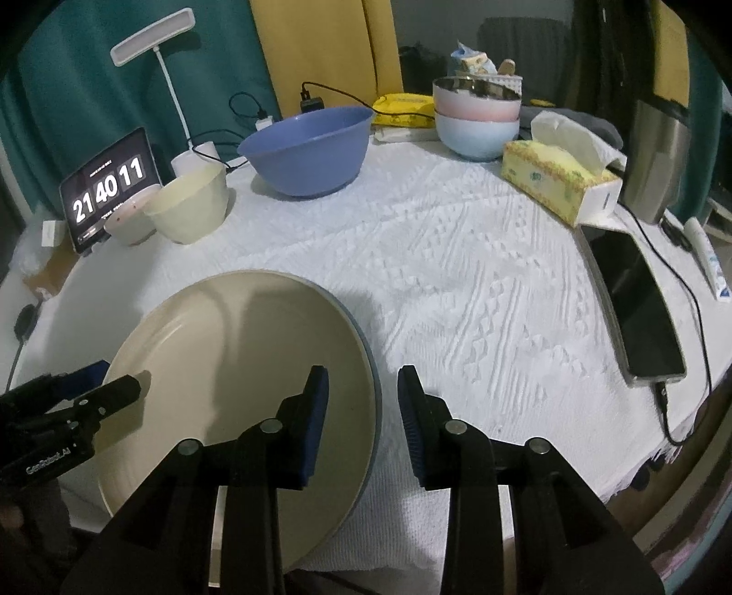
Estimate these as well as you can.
For the tissue box at (549, 179) and the small pinkish bowl at (130, 224), whose distance to the camera is larger? Answer in a sentence.
Answer:
That's the small pinkish bowl.
Is the big blue bowl at (306, 149) further back in the scene than the large cream plate at (238, 343)?
Answer:
Yes
Would you say the white textured cloth at (457, 274) sits under 10 inches away from the camera?
Answer:
Yes
Estimate how far from the lens the cream bowl at (192, 206) is. Tell me briefly.
Answer:
10.2 inches or so.
